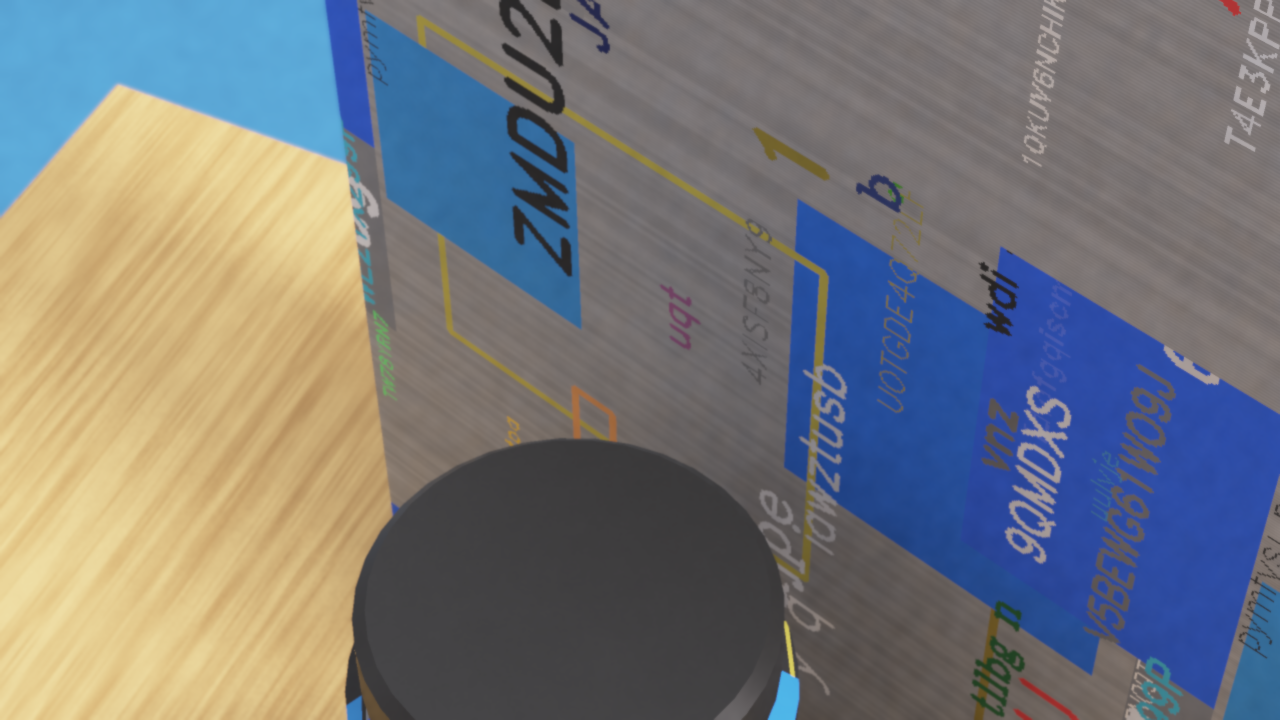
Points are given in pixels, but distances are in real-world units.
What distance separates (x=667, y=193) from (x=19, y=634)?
216 millimetres

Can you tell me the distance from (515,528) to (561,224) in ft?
0.205

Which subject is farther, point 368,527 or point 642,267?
point 368,527

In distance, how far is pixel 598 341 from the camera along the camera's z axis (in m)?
0.438

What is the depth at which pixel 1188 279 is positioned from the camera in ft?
1.072

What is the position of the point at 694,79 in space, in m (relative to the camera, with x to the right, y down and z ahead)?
(0.008, -0.039, 0.375)

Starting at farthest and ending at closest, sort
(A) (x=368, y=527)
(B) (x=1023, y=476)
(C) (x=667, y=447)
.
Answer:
(A) (x=368, y=527) → (C) (x=667, y=447) → (B) (x=1023, y=476)

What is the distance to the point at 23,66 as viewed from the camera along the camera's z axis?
1.938 meters

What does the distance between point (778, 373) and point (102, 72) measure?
1.595 meters

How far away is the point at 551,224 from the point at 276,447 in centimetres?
17.1

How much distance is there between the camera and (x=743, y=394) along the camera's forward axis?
416 millimetres

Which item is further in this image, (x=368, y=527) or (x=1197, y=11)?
(x=368, y=527)

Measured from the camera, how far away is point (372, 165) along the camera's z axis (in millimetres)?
456

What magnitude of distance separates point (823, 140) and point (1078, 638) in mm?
86

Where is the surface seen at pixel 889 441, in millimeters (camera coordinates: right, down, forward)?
(37, 12, 395)

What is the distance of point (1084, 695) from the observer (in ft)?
1.310

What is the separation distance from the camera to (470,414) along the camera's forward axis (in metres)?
0.487

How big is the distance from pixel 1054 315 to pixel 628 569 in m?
0.071

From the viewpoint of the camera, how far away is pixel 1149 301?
1.097 ft

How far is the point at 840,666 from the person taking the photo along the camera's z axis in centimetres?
44.6

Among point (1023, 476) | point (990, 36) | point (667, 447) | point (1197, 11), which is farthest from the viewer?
point (667, 447)

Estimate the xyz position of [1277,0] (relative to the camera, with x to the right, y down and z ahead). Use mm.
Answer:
(69, -39, 289)
